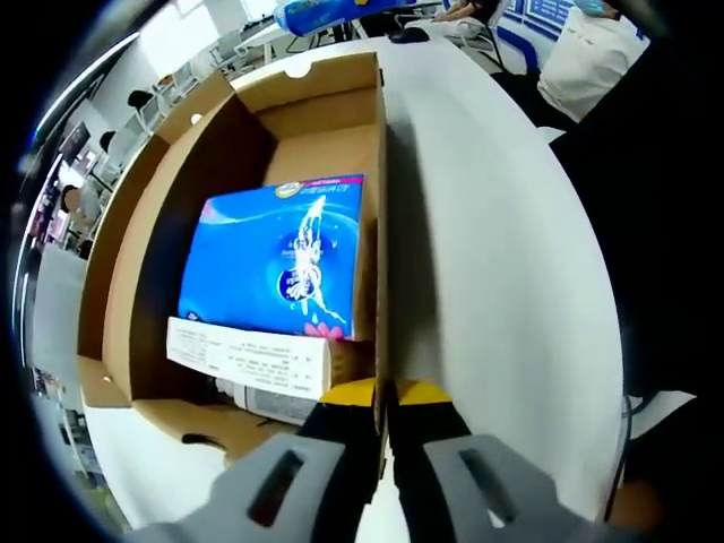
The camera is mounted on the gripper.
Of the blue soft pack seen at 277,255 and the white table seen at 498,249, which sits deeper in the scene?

That's the white table.

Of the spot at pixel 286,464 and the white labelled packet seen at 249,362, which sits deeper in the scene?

That's the white labelled packet seen at 249,362.

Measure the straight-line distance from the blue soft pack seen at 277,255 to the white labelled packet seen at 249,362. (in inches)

They're about 2.3 in apart.

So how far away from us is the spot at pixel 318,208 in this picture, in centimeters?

It's 12.6 cm away.

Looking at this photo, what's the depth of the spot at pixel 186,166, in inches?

Close to 5.2 in.

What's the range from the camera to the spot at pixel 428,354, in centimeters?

About 15.4 cm.

